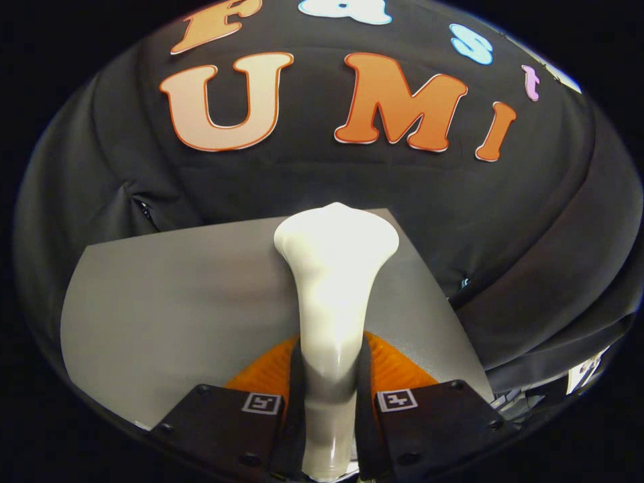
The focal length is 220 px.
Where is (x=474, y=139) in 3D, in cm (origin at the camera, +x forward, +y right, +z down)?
(47.2, 47.4, -37.5)

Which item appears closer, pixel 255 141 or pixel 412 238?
pixel 255 141

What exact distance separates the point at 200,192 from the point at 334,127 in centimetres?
47.7

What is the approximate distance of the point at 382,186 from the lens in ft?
2.039

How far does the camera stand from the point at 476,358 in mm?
142

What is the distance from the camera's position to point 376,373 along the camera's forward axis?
0.084 meters

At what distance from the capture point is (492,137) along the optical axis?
45.5 centimetres

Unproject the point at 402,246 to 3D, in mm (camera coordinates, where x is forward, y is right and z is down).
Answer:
(253, 99, 7)

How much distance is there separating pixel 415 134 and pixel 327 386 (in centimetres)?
63.7

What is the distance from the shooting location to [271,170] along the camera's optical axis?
58.2cm

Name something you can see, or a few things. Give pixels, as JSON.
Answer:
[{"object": "grey sheet", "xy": [164, 315]}, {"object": "white garment steamer", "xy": [333, 295]}]

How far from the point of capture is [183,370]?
0.122 meters

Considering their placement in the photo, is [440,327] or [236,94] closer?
[440,327]

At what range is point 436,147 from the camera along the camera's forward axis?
1.674ft

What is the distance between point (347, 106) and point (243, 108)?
0.270 meters

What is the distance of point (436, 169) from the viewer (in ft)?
1.865

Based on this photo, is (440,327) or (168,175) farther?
(168,175)

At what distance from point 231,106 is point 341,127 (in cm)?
30.8
